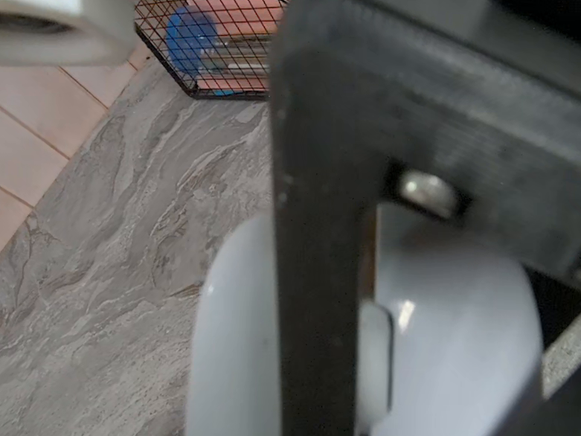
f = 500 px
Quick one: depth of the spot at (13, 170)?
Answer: 62.6 centimetres
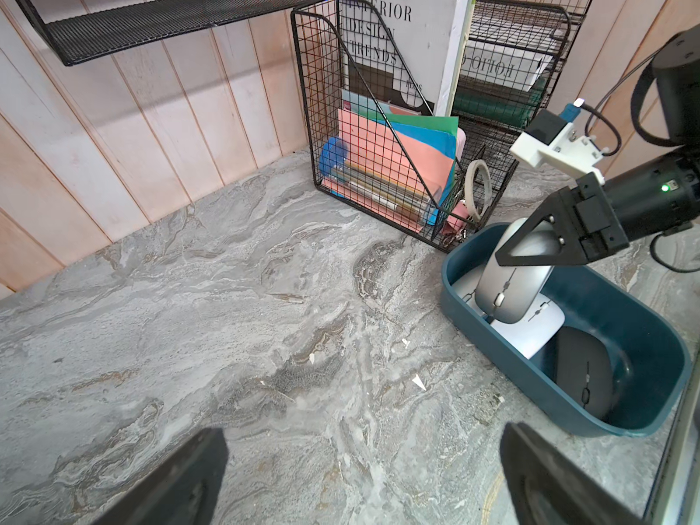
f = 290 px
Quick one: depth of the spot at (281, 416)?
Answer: 32.1 centimetres
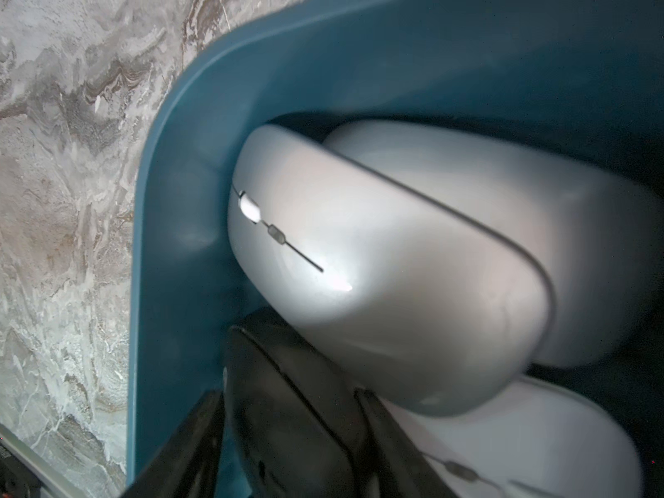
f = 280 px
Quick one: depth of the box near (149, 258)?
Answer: 9.3 centimetres
